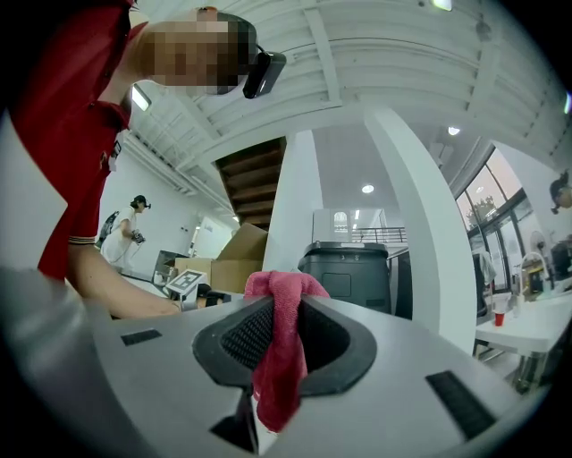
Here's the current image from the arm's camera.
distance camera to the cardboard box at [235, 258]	0.822 m
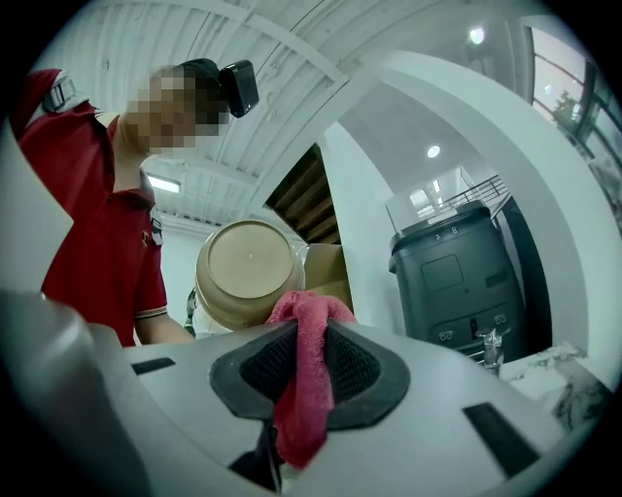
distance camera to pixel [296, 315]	0.104 m
